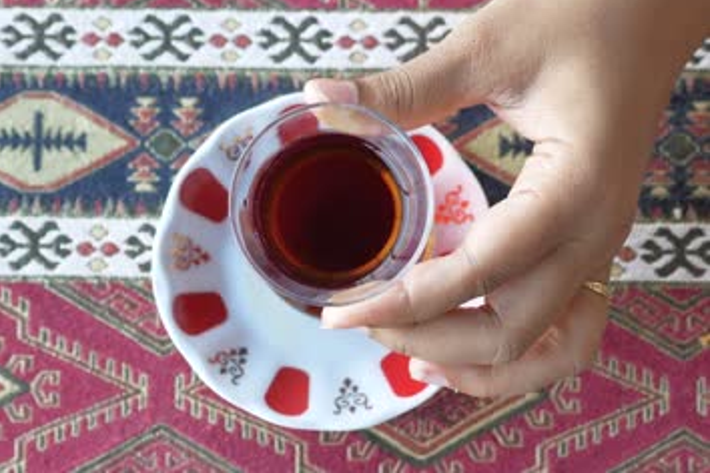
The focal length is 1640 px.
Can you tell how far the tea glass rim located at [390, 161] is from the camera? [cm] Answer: approximately 48.5 centimetres
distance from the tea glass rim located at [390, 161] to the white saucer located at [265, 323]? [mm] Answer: approximately 94 millimetres
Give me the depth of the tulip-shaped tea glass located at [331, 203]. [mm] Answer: approximately 489 millimetres
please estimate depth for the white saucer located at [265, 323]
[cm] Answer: approximately 55.4 centimetres
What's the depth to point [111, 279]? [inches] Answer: approximately 23.2 inches
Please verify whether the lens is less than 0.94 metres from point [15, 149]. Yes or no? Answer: yes
